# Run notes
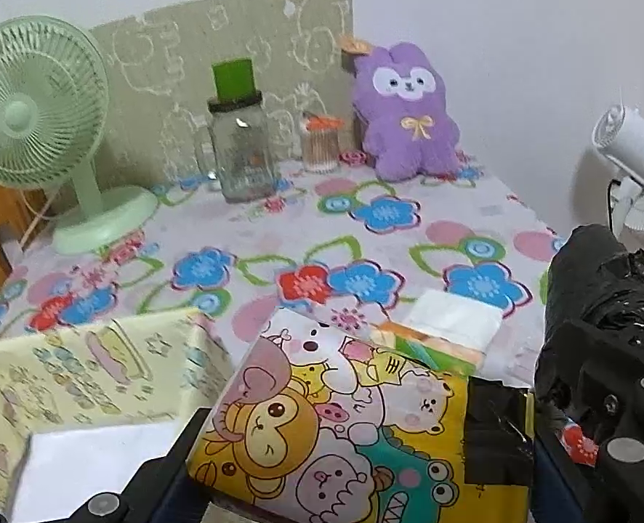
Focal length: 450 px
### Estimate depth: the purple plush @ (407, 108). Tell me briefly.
58.3 centimetres or so.

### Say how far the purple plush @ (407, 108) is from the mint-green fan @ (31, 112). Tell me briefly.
Somewhere around 47.7 centimetres.

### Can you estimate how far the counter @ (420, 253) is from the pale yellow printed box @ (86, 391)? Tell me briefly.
About 33.4 centimetres.

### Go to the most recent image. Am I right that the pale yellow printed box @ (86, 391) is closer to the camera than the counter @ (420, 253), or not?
Yes

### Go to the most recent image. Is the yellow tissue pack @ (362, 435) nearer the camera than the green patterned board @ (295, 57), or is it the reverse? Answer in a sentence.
The yellow tissue pack is nearer the lens.

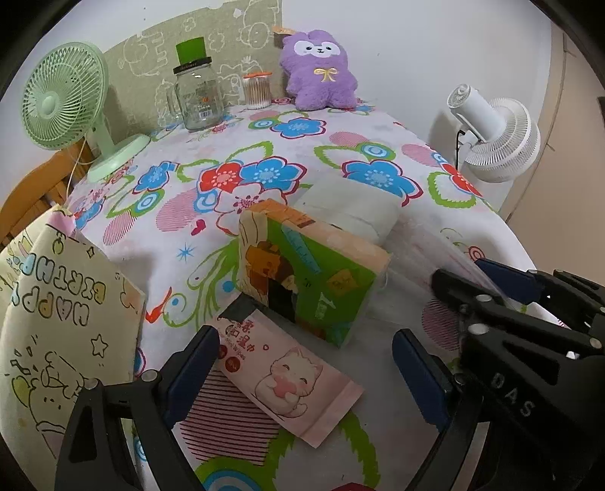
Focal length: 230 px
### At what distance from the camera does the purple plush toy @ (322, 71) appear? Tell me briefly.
About 31.5 centimetres from the camera.

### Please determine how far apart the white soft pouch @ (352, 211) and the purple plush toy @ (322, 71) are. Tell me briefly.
About 35.7 centimetres.

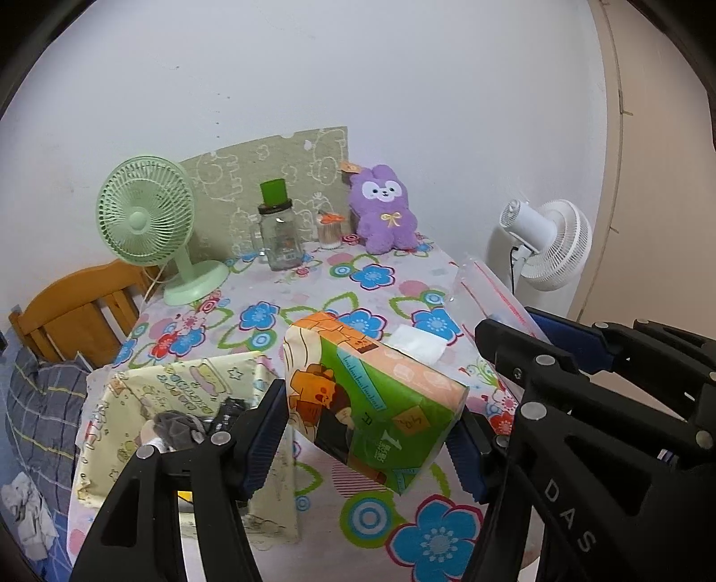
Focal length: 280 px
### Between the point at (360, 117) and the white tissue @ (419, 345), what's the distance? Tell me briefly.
roughly 55.1 centimetres

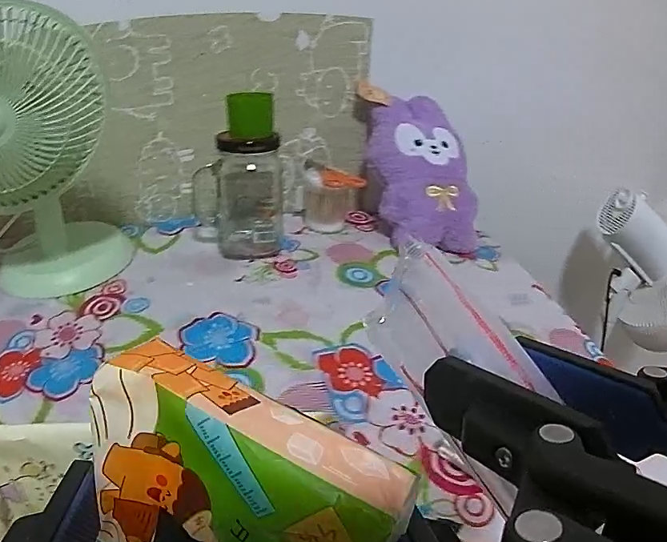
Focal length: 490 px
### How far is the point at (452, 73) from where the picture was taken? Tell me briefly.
About 68.1 centimetres from the camera.

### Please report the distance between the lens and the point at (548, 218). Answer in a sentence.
That's 84.7 centimetres.

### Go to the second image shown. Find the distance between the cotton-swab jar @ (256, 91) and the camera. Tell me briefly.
Close to 36.7 centimetres.

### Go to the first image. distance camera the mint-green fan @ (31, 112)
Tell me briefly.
Around 40.5 centimetres.

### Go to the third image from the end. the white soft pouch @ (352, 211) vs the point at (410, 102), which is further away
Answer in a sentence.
The more distant is the point at (410, 102).

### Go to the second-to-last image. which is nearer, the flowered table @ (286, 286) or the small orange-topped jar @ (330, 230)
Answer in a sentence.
The flowered table is closest.

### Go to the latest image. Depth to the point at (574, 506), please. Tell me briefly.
6.7 centimetres, roughly.

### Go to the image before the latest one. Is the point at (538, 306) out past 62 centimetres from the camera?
Yes

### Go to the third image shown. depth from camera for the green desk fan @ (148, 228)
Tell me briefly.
Roughly 35.7 centimetres from the viewpoint.

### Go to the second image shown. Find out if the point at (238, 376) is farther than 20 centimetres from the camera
No

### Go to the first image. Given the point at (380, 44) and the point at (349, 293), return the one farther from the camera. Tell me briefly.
The point at (380, 44), I'd say.

